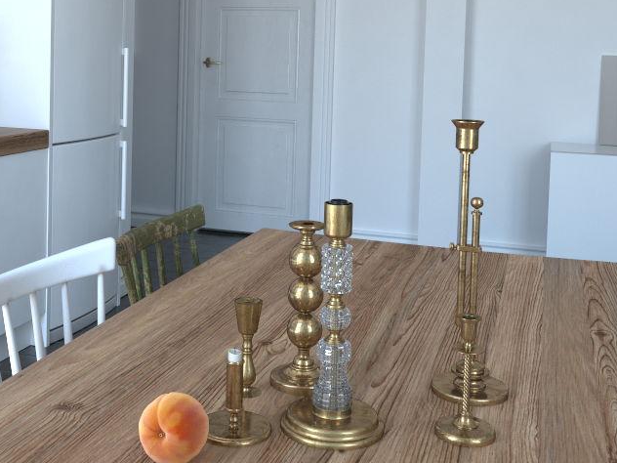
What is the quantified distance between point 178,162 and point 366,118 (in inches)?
50.9

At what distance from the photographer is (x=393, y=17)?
16.8 ft

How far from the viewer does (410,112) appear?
5.20m

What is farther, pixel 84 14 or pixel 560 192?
pixel 560 192

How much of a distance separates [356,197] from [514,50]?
1.30 meters

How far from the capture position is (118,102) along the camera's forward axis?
385 centimetres

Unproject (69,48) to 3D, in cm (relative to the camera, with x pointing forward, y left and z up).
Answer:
(338, 97, 74)

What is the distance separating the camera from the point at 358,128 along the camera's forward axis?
530 centimetres

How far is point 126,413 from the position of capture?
4.01 feet

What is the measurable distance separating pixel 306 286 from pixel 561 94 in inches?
158

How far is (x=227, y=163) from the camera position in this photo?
5634 millimetres

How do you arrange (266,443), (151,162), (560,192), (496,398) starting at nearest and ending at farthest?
(266,443) → (496,398) → (560,192) → (151,162)

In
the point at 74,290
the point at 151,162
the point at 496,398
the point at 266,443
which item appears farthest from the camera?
the point at 151,162

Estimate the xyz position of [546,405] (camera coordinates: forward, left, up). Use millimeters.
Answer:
(1321, -343, -247)

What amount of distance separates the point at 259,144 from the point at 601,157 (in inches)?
83.7

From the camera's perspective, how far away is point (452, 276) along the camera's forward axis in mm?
2024

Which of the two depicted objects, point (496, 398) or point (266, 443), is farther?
point (496, 398)

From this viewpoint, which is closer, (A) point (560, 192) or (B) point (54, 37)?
(B) point (54, 37)

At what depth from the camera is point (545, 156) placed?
16.6 ft

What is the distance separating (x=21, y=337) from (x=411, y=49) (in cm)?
285

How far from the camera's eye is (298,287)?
4.31ft

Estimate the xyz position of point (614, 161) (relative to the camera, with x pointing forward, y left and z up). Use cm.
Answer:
(442, -154, 36)

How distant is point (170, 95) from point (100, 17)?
2.03m
